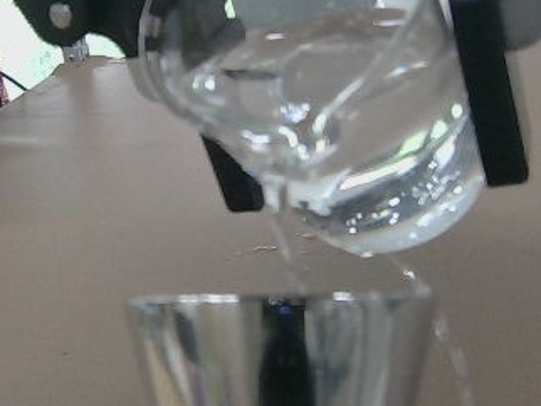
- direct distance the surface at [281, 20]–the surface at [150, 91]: 3.0 centimetres.
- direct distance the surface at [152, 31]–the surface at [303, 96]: 2.9 centimetres.
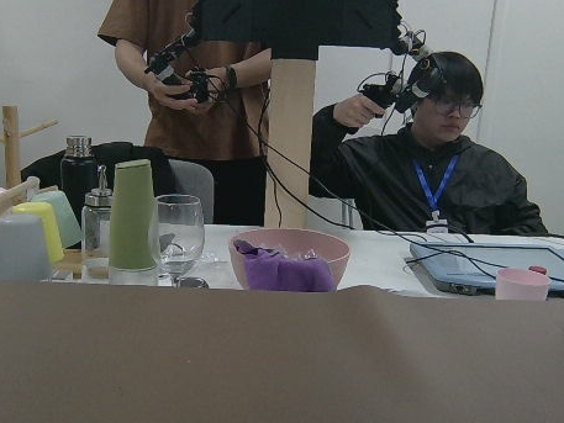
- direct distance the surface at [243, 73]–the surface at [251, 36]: 35.8 centimetres.
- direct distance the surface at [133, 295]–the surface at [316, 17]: 78.1 centimetres.
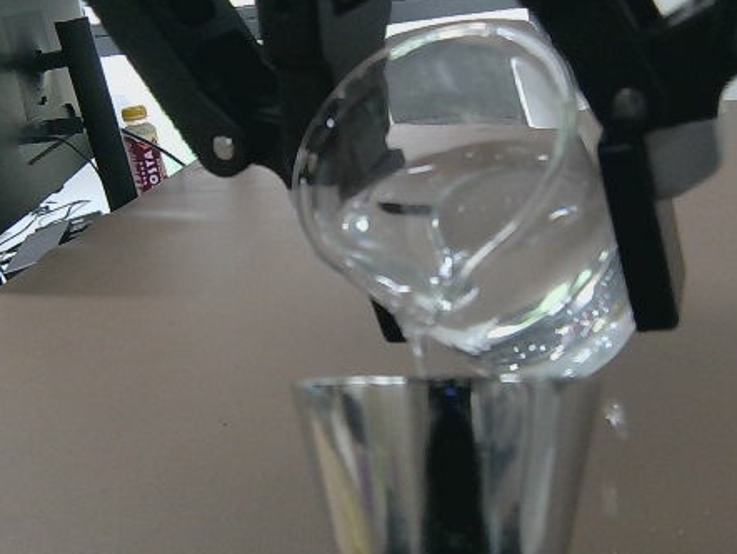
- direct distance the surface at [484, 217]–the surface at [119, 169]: 96.3 centimetres.
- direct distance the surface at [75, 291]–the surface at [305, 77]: 67.9 centimetres.
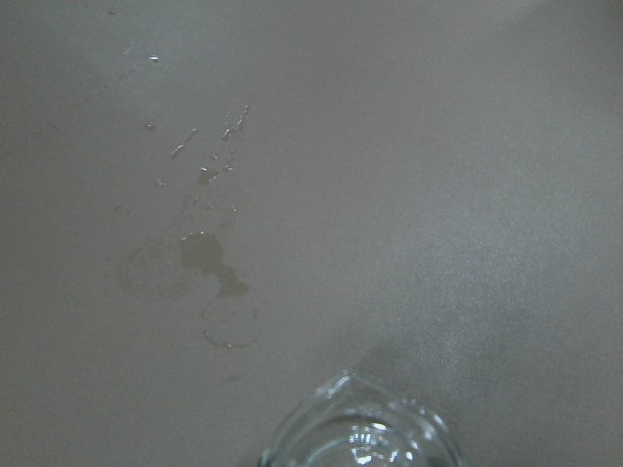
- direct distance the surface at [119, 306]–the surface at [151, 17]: 22.4 centimetres.
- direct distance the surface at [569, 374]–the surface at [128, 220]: 22.3 centimetres.
